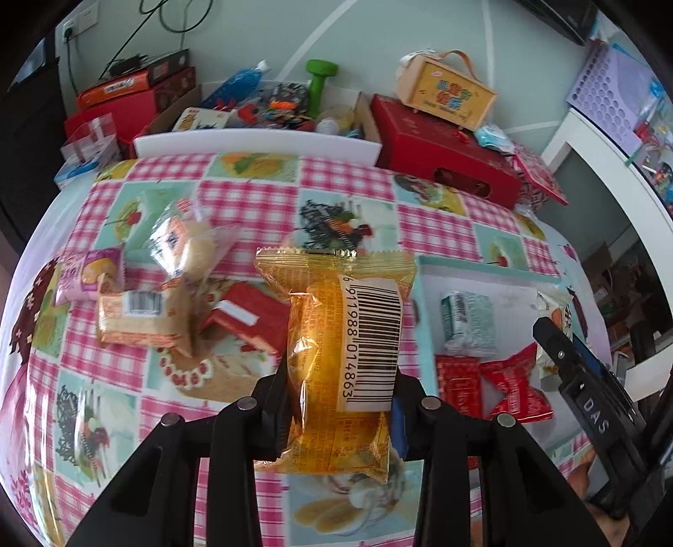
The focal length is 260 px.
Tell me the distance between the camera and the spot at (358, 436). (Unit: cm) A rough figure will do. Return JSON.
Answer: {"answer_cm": 8}
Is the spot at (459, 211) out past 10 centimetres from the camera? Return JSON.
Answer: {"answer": true}
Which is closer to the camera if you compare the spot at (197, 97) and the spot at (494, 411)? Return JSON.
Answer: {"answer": "spot at (494, 411)"}
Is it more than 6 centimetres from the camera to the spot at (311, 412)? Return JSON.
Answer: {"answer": true}
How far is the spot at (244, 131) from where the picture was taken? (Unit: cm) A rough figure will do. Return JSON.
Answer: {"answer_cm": 31}
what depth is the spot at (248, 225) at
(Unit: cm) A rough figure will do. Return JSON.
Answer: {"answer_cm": 26}
